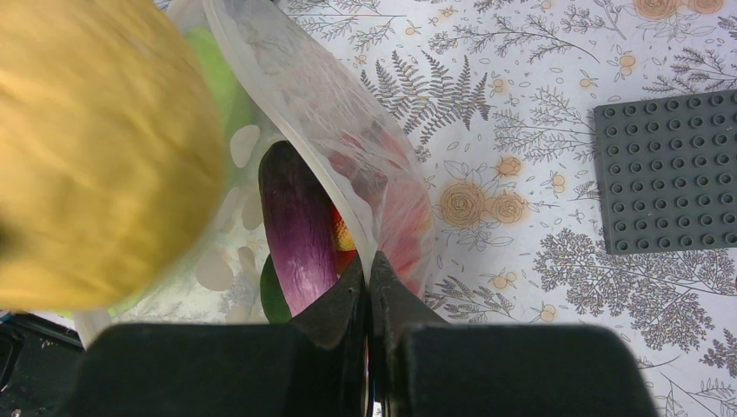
Question: Need depth of the point at (488, 231) from the camera. In mm, please.
Answer: 342

Question: Tell me if the point at (649, 273) is farther away than the point at (381, 92).
Answer: Nope.

Question: Work out how far the point at (474, 183) is from the camera's viewpoint. In mm, please.
Answer: 351

Question: Based on this photo, what's the distance between the point at (474, 183) and the point at (381, 92), in mm?
Answer: 131

